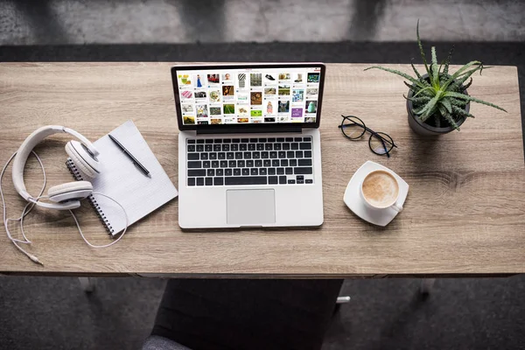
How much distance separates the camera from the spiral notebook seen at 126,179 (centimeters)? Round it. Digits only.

173

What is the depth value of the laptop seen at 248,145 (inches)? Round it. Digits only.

68

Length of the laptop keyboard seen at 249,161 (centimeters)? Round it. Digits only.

27

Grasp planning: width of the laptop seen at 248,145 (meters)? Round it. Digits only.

0.30

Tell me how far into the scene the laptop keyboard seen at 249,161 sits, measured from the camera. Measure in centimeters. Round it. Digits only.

173

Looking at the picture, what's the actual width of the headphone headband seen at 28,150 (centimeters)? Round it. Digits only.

17

